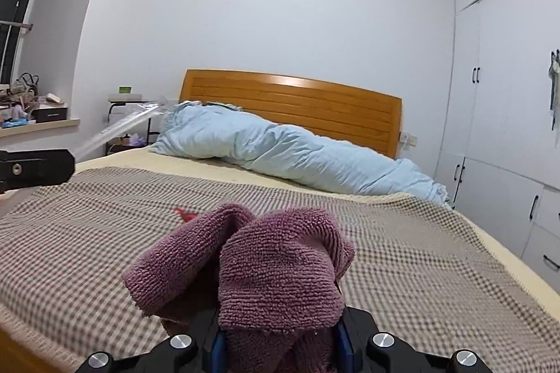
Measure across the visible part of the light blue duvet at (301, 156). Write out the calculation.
Actual span: about 22.3 cm
Opposite edges: (296, 182), (308, 130)
Span in the image = sqrt((308 - 296)^2 + (182 - 130)^2) = 53 px
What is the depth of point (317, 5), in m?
1.809
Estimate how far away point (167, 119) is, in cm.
147.1
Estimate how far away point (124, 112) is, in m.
1.853
